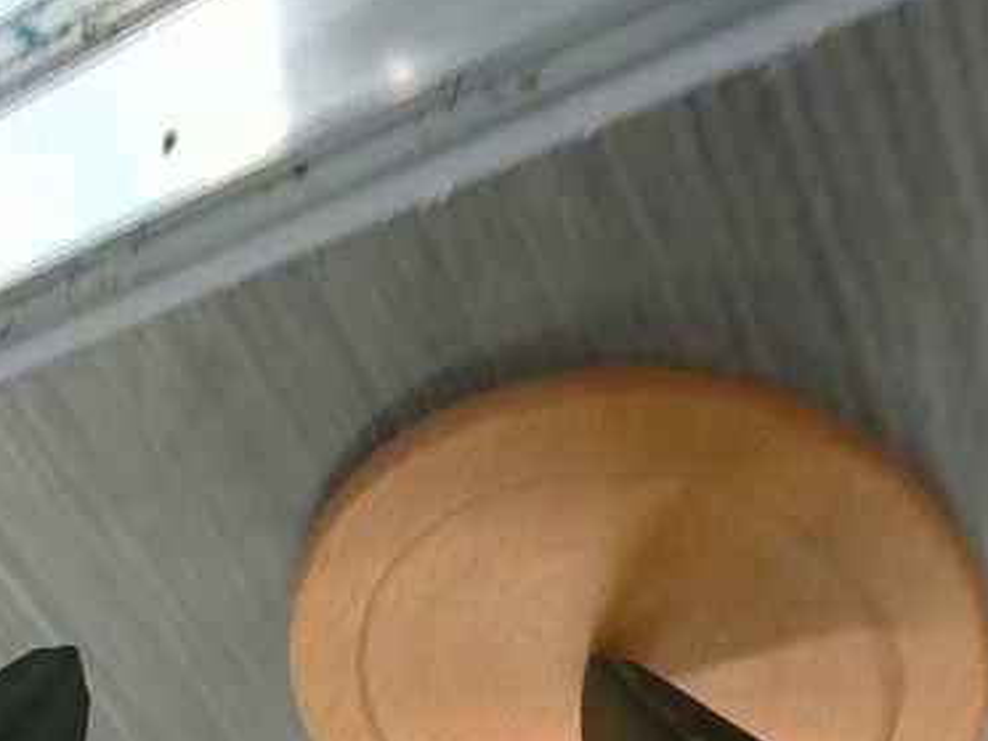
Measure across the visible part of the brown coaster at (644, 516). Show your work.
True size ≈ 8.8 cm
Edges: (306, 727), (953, 526)
Apparent size = √((953 - 306)² + (727 - 526)²) = 678 px
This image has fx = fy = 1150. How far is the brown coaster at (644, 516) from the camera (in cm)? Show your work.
Depth = focal length × true size / apparent size = 1150 × 8.8 / 678 = 14.9 cm
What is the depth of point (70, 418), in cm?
15.6
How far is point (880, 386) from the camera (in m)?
0.128
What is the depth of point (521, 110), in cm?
13.0
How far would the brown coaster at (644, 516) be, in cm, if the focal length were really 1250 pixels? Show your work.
Depth = focal length × true size / apparent size = 1250 × 8.8 / 678 = 16.2 cm
